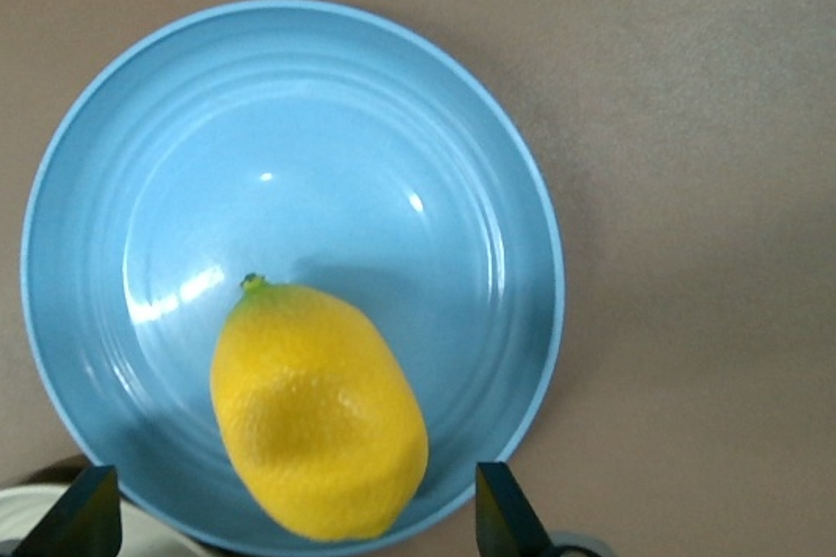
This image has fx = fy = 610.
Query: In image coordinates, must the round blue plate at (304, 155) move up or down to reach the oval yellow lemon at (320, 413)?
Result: Down.
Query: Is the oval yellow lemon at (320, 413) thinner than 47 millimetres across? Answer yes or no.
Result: No.
